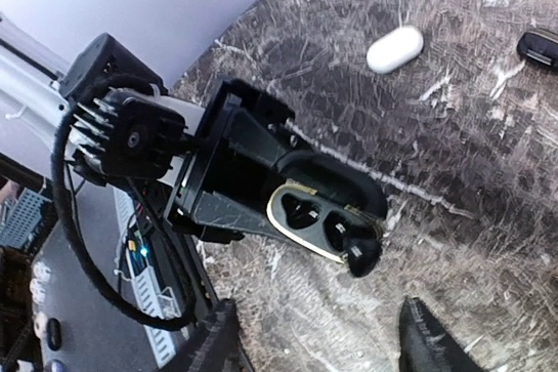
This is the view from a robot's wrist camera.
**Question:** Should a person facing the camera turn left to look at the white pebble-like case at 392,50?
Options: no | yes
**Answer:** yes

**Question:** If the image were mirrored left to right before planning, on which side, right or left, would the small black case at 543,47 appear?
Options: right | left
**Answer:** left

